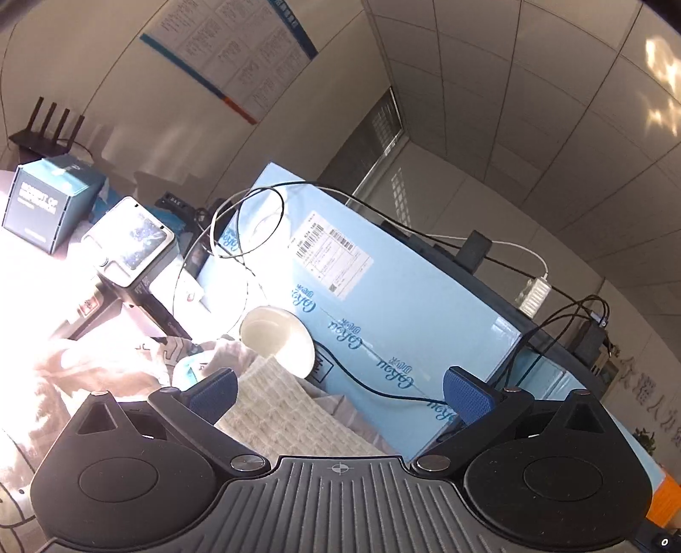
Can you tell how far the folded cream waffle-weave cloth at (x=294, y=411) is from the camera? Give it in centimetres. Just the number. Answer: 29.0
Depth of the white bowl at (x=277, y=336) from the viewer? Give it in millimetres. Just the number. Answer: 413
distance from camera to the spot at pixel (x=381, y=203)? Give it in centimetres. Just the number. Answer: 422.3
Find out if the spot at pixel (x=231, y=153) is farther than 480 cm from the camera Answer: no
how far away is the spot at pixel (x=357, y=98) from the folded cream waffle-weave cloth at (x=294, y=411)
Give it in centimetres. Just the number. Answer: 315.0
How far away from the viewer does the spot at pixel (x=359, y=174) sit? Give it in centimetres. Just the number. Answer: 387.7
